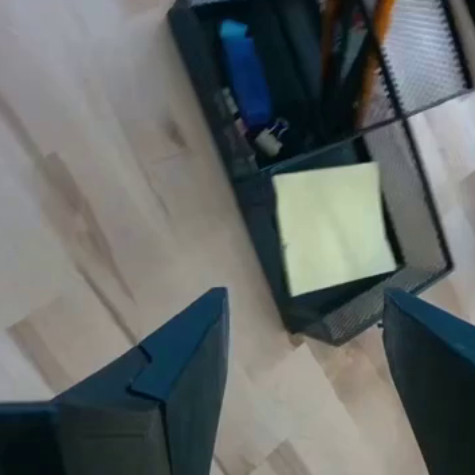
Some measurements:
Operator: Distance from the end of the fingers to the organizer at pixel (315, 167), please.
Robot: 7.6in
